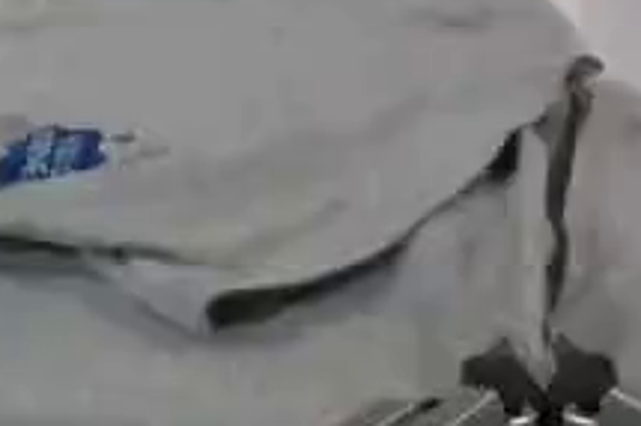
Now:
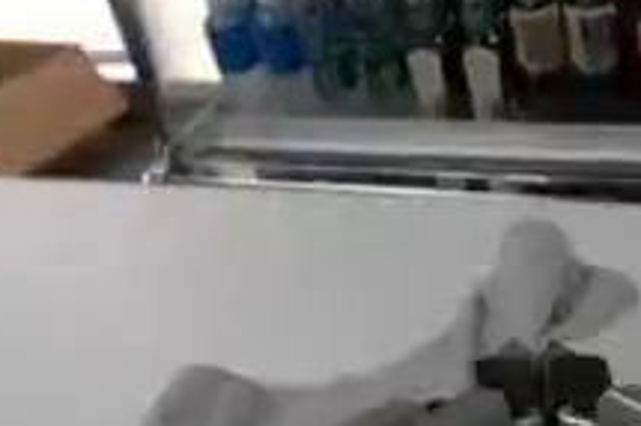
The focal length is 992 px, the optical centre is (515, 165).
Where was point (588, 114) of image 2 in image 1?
hidden
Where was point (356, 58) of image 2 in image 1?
out of view
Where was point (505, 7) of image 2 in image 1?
out of view
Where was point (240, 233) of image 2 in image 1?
out of view
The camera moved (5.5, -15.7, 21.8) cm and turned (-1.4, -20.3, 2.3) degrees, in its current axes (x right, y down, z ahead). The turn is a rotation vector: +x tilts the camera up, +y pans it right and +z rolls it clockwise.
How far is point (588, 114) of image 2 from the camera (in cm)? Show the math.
Same point in image 1: hidden, so can't triangulate
Depth ≈ 116.8 cm
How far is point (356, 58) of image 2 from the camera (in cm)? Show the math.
Same point in image 1: out of view, so can't triangulate
Depth ≈ 125.9 cm
